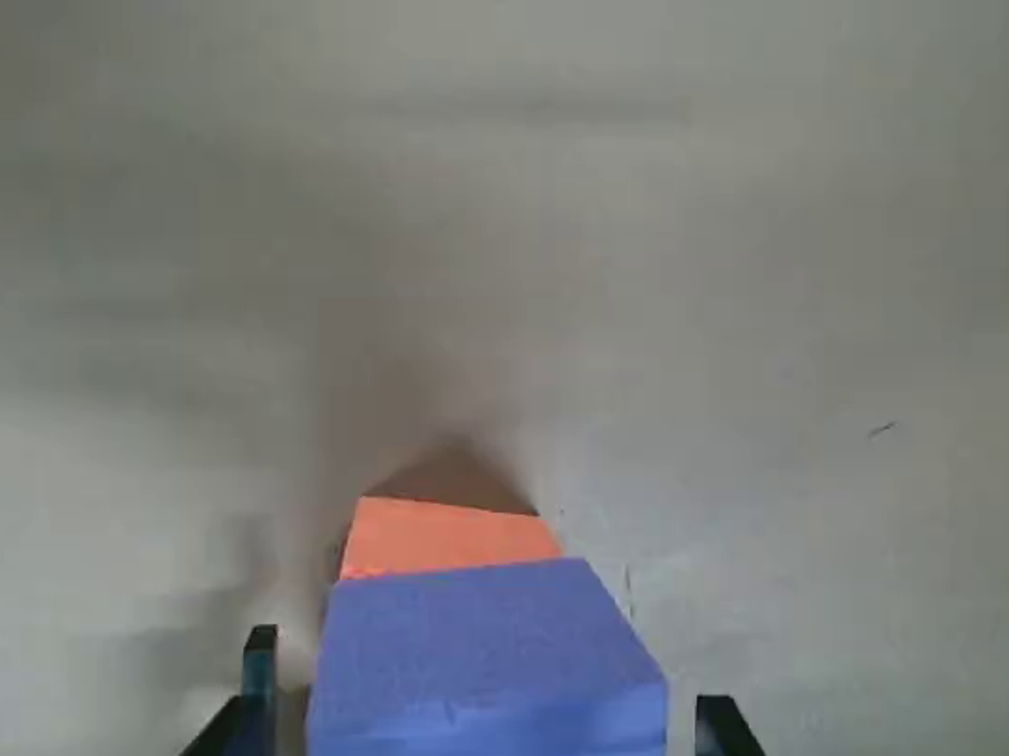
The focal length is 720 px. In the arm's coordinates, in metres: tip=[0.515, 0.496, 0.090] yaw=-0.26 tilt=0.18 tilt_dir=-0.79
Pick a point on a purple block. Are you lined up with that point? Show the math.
Purple block: at (485, 719)
Spot straight below the gripper: (488, 700)
Error right in the picture ≈ -0.003 m
Error up in the picture ≈ 0.021 m (measured parallel to the ground, though from here the point appears below the landing spot)
Picture right, in the arm's axes = (cos(yaw), sin(yaw)) = (cos(-0.26), sin(-0.26)) = (0.966, -0.257)
Picture up, in the arm's axes = (-sin(yaw), cos(yaw)) = (0.257, 0.966)
Move = error right × picture right + error up × picture up = -0.003 × (0.966, -0.257) + 0.021 × (0.257, 0.966) = (0.002, 0.021) m
Target = tip + move = (0.515, 0.496) + (0.002, 0.021) = (0.517, 0.517) m
Distance to move = √(0.002² + 0.021²) = 0.021 m
Lined up (within 0.02 m)? 0.021 ≥ 0.02, so no
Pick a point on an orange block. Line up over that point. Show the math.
Orange block: at (396, 537)
Spot straight below the gripper: (488, 700)
Error right in the picture ≈ -0.019 m
Error up in the picture ≈ 0.022 m
Picture right, in the arm's axes = (cos(yaw), sin(yaw)) = (cos(-0.26), sin(-0.26)) = (0.966, -0.257)
Picture up, in the arm's axes = (-sin(yaw), cos(yaw)) = (0.257, 0.966)
Move = error right × picture right + error up × picture up = -0.019 × (0.966, -0.257) + 0.022 × (0.257, 0.966) = (-0.013, 0.026) m
Target = tip + move = (0.515, 0.496) + (-0.013, 0.026) = (0.502, 0.522) m
Distance to move = √((-0.013)² + 0.026²) = 0.029 m
Lined up already (within 0.02 m)? 0.029 ≥ 0.02, so no
